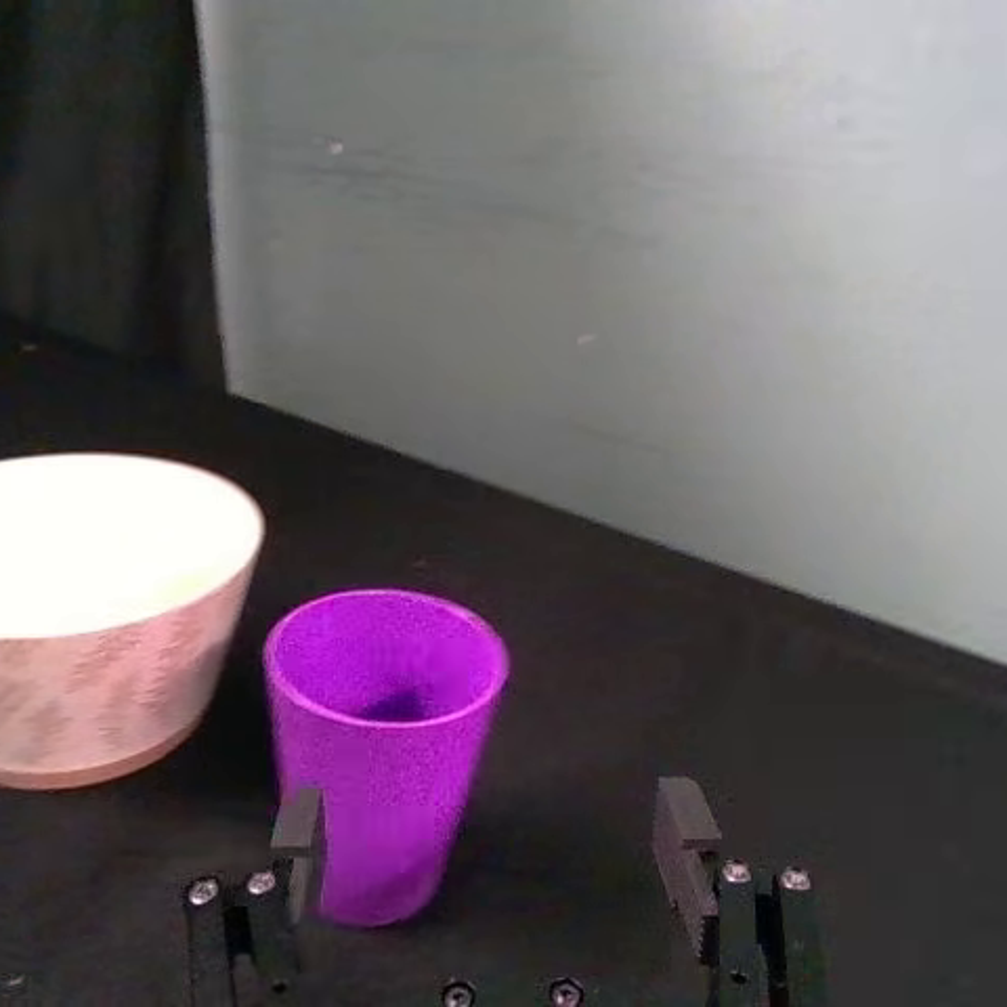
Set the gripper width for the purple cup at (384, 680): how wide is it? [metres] The width across the purple cup at (384, 680) works out to 0.057 m.
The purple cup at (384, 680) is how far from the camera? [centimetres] Relative to the camera, the purple cup at (384, 680) sits at a depth of 27.1 cm.
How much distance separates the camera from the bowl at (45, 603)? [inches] From the lens, the bowl at (45, 603) is about 13.2 in away.
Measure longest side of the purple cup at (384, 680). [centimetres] The longest side of the purple cup at (384, 680) is approximately 9.9 cm.
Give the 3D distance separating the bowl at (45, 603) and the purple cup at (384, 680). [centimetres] The vector from the bowl at (45, 603) to the purple cup at (384, 680) has a length of 15.7 cm.
